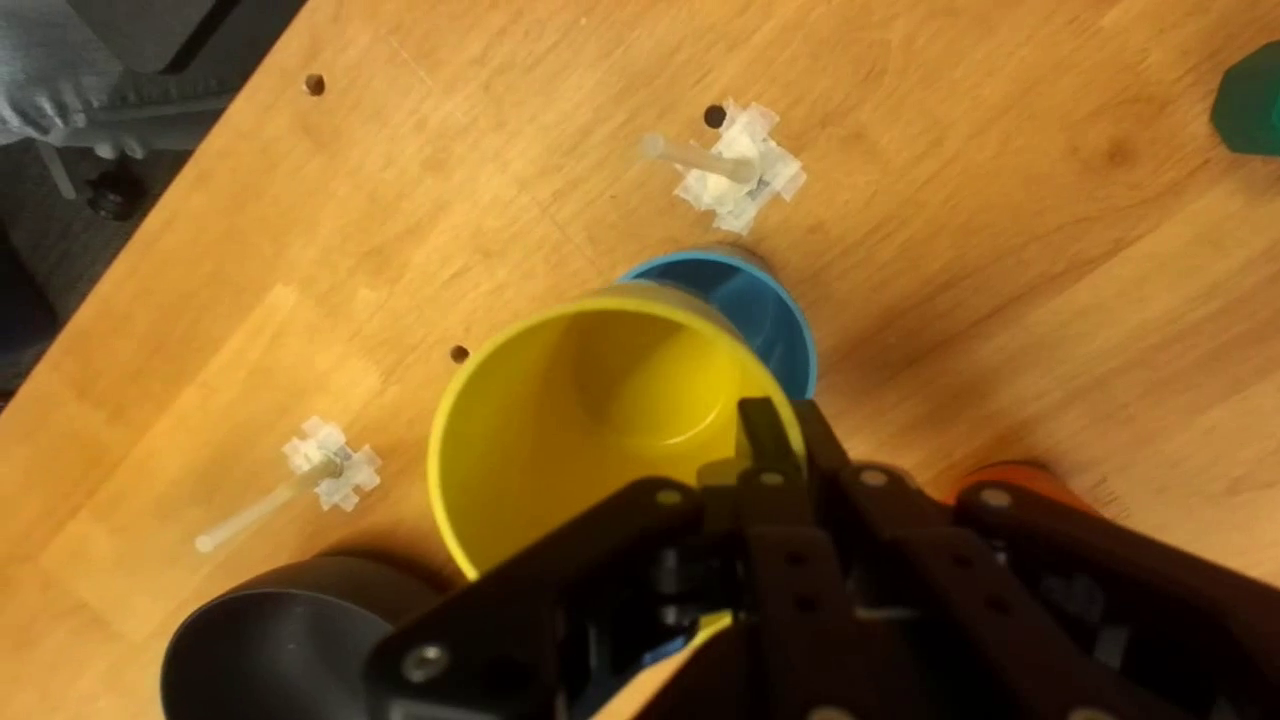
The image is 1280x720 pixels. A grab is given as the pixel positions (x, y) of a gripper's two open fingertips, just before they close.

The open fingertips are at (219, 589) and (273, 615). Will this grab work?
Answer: No

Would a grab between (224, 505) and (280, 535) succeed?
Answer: Yes

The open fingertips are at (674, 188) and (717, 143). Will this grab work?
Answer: Yes

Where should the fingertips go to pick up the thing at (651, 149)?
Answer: [[666, 178], [699, 122]]

